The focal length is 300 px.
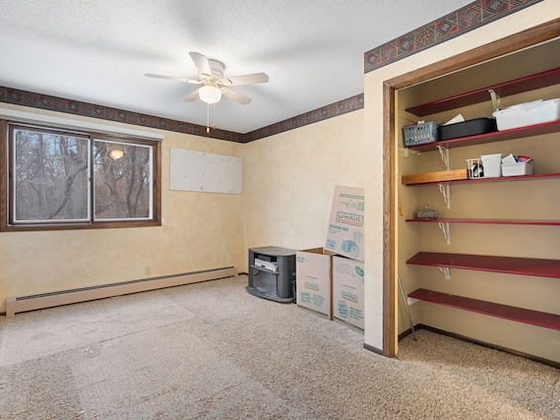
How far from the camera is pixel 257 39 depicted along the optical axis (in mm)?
2302

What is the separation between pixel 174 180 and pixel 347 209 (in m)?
2.60

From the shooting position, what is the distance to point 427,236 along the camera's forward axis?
2986 millimetres

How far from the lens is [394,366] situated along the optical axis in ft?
7.38

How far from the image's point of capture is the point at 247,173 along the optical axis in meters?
5.14

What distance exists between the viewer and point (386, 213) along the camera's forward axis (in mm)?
2355

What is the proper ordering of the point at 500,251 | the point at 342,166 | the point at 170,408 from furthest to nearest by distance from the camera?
the point at 342,166
the point at 500,251
the point at 170,408

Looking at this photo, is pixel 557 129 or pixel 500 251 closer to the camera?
pixel 557 129

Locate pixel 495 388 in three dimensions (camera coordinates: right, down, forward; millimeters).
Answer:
(1381, 1144, 1995)

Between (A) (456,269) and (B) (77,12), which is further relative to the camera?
(A) (456,269)

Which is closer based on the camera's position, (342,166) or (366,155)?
(366,155)

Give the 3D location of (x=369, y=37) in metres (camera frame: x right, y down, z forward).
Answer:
(0.67, -1.30, 2.31)

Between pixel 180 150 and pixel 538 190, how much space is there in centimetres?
411

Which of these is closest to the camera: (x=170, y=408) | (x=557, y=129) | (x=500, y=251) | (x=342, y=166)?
(x=170, y=408)

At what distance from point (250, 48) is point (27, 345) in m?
3.08

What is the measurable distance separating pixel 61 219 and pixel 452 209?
431 cm

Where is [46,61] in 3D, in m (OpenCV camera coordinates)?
(-2.03, -1.30, 2.57)

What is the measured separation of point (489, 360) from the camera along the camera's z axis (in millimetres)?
2351

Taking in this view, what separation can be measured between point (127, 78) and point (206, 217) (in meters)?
2.36

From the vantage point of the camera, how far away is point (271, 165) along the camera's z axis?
4.72 m

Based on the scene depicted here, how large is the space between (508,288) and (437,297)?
516mm

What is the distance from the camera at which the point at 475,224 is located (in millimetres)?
2677

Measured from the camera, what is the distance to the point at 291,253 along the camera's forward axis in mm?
3938
